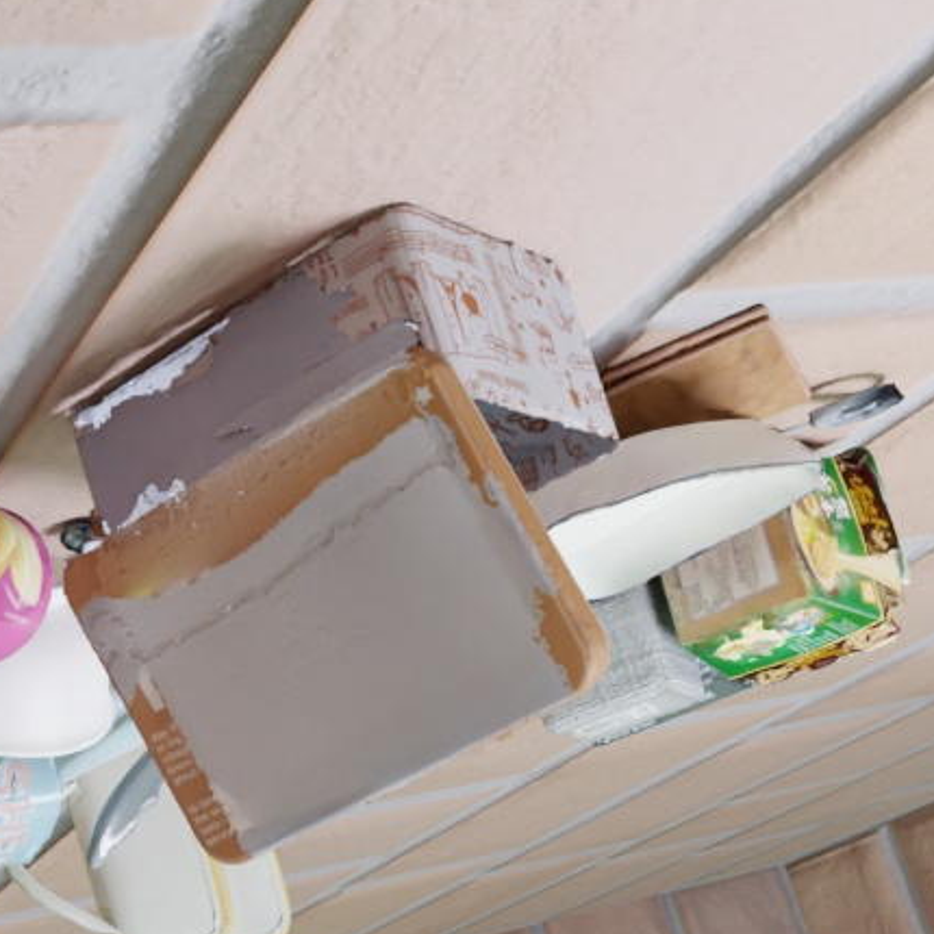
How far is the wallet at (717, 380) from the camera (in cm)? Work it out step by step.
Endpoints: (614, 421), (788, 350)
True size: about 8.9 cm
Size in the image = sqrt((788 - 614)^2 + (421 - 350)^2) = 188 px
Focal length: about 1990 px
Distance from the camera = focal length * true size / size in the image = 1990 * 8.9 / 188 = 94.2 cm
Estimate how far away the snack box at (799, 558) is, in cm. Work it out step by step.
Endpoints: (667, 617), (898, 536)
True size: about 13.4 cm
Size in the image = sqrt((898 - 667)^2 + (617 - 536)^2) = 245 px
Distance from the camera = focal length * true size / size in the image = 1990 * 13.4 / 245 = 108.8 cm
